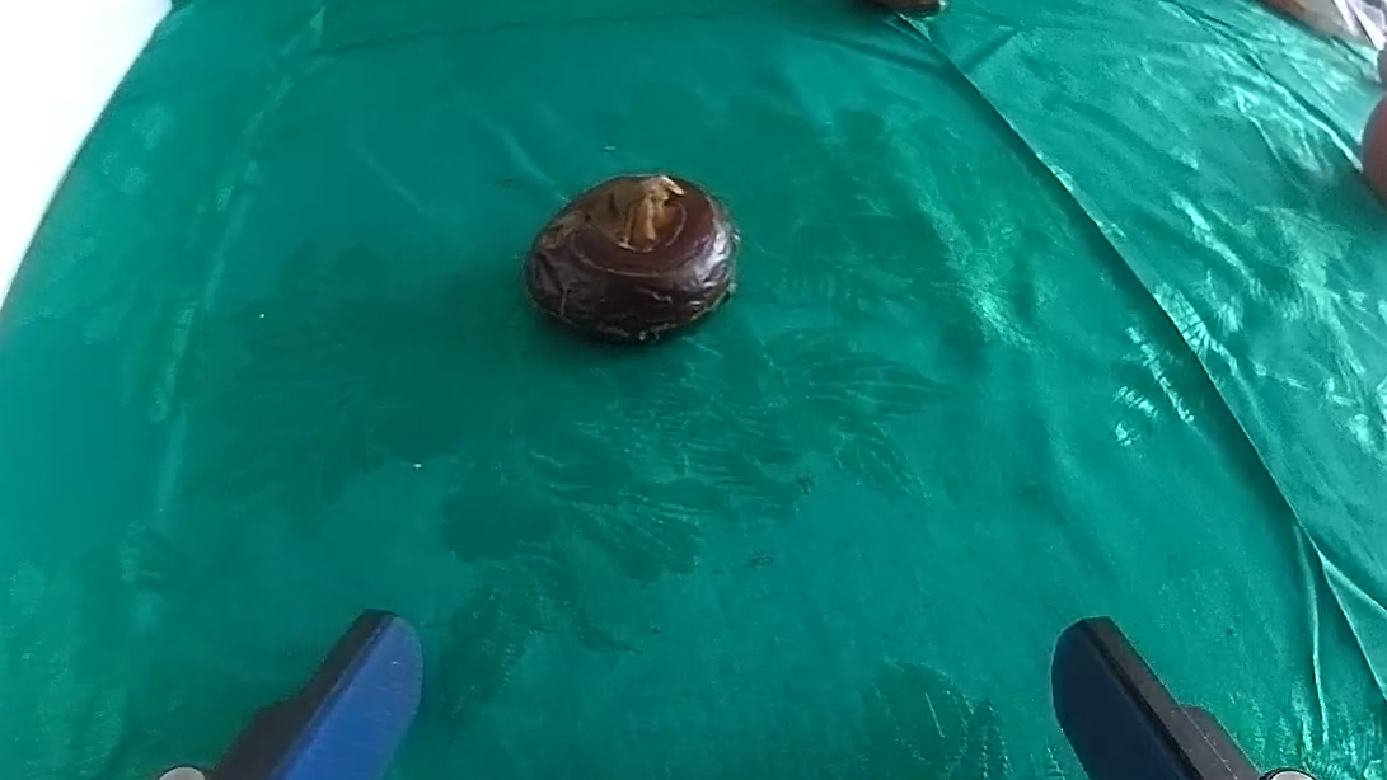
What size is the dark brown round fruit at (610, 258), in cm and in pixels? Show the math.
True size ≈ 4.2 cm
Edges: (526, 258), (734, 258)
Apparent size = 734 - 526 = 208 px
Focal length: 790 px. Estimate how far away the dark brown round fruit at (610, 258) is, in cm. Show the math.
Distance = focal length × true size / apparent size = 790 × 4.2 / 208 = 16.0 cm
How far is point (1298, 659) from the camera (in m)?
0.124
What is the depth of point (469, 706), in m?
0.111
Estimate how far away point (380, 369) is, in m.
0.152
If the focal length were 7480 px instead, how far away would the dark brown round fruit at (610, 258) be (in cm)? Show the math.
Distance = focal length × true size / apparent size = 7480 × 4.2 / 208 = 151.0 cm
